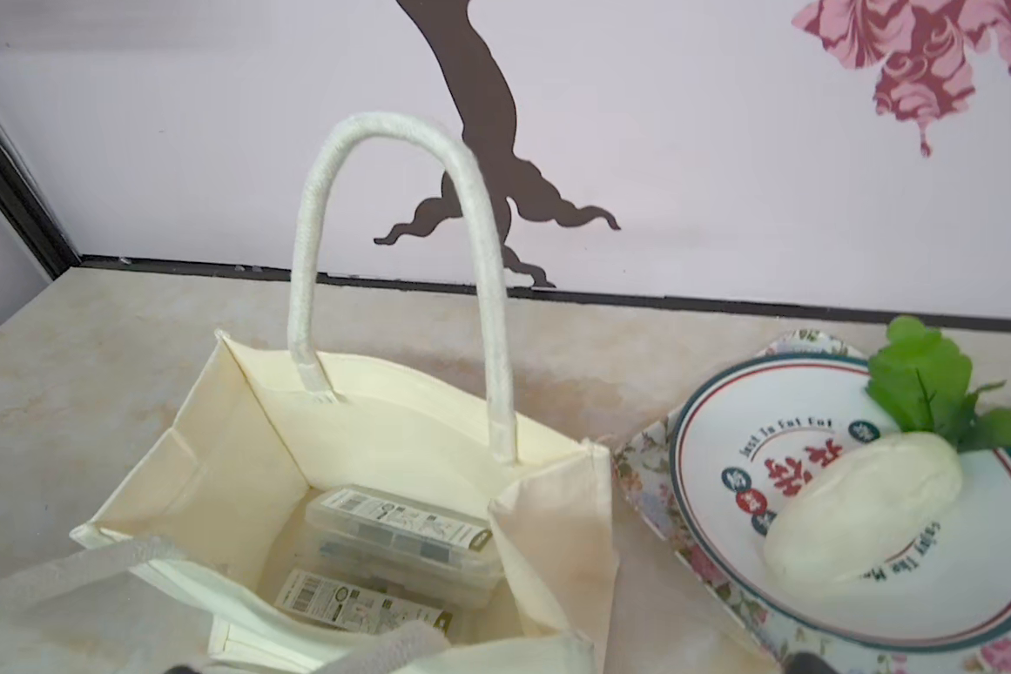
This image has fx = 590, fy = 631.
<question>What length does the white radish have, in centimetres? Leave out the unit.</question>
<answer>12.4</answer>
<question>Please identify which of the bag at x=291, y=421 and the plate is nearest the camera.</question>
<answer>bag</answer>
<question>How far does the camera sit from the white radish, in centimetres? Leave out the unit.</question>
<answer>31.6</answer>
